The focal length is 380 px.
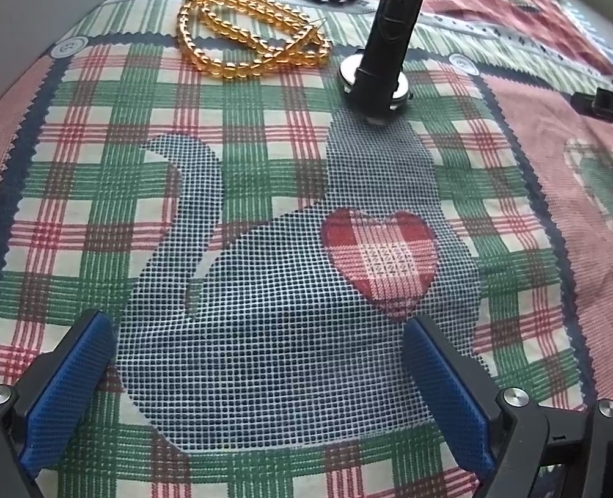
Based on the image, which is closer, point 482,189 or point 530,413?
point 530,413

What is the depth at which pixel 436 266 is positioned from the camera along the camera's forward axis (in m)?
0.135

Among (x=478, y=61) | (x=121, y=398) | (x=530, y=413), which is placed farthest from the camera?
(x=478, y=61)

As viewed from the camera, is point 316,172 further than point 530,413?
Yes

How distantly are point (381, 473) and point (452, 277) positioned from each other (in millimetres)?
73

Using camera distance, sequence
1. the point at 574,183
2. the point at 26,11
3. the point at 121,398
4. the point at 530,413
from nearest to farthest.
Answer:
the point at 530,413, the point at 121,398, the point at 26,11, the point at 574,183

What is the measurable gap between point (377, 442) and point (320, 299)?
4.9 centimetres

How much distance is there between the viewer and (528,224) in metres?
0.159

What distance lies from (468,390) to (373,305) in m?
0.047

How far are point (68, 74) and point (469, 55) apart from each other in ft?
0.812

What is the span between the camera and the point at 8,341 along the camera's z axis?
0.290 ft

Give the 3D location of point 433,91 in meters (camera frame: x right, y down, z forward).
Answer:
(0.072, -0.084, 0.188)

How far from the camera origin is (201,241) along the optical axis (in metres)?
0.123

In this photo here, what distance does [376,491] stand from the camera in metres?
0.096

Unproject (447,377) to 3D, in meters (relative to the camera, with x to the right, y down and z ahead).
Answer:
(0.037, 0.033, 0.088)

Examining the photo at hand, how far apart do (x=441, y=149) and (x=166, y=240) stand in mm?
128

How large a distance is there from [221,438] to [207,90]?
0.142 metres

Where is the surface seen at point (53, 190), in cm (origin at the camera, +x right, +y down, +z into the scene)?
(-9.4, -2.0, 11.7)

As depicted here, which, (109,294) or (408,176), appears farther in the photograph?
(408,176)

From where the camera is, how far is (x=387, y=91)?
6.13 inches

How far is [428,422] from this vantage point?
11.0cm

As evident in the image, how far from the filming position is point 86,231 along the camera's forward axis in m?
0.114

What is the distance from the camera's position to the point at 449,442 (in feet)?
0.270
